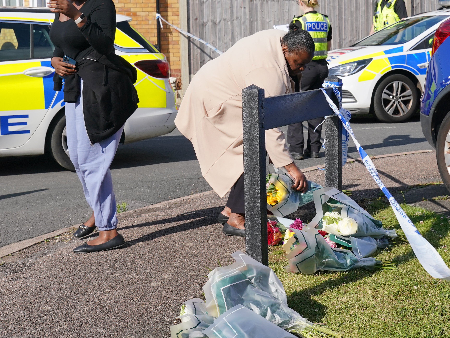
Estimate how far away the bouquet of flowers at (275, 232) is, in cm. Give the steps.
Opposite edges: (274, 220), (274, 245)
True size ~ 16.3 cm
Size in pixels = 245 - 220 = 25 px
Focal length ~ 690 px
Distance = focal length * true size / size in pixels = 690 * 16.3 / 25 = 449.9 cm
